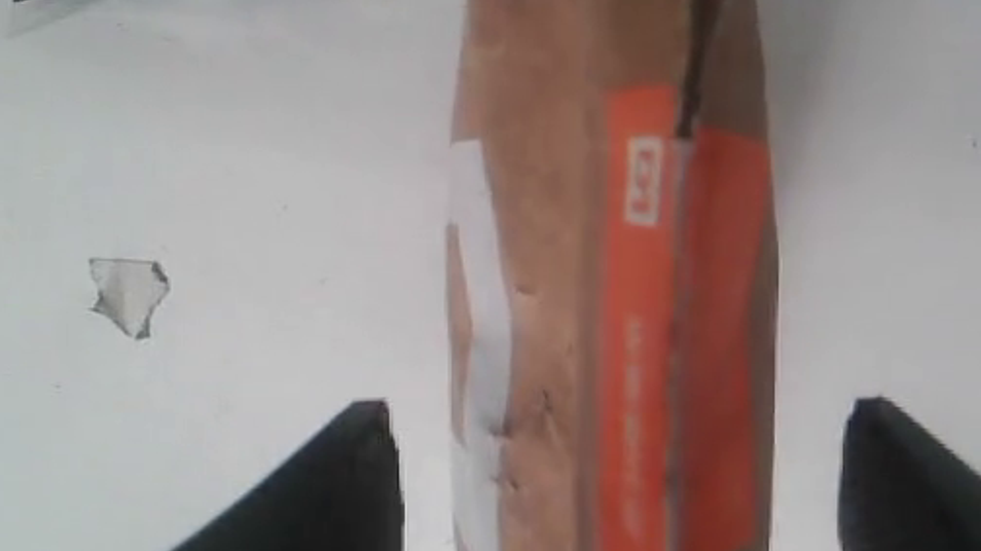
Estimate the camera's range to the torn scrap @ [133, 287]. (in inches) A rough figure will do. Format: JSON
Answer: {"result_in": 11}
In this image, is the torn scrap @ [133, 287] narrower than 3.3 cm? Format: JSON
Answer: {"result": true}
